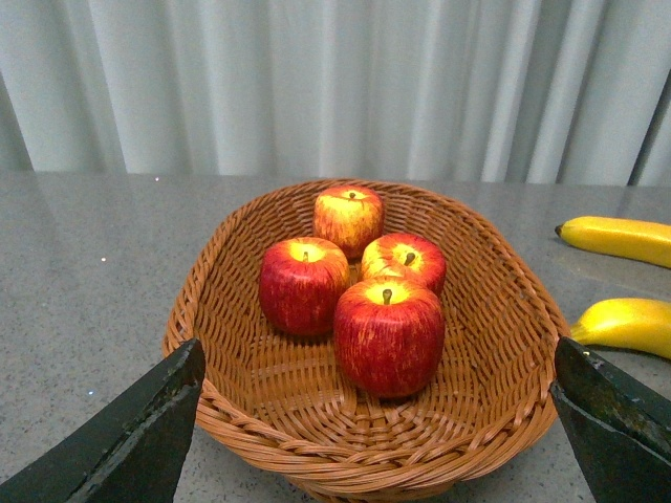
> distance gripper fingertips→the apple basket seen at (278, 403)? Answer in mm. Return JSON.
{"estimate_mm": 178}
